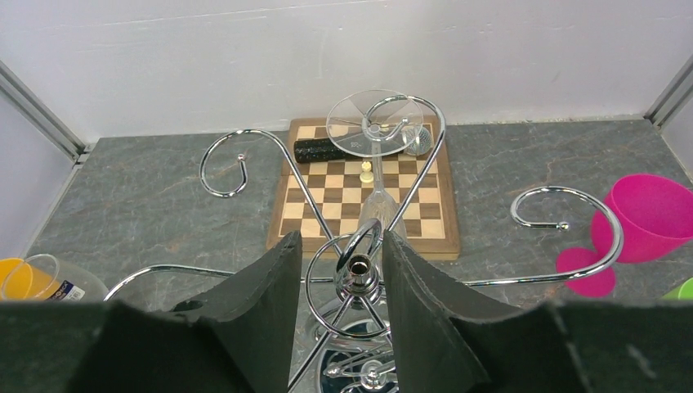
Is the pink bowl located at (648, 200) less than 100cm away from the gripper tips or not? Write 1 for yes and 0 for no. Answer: 1
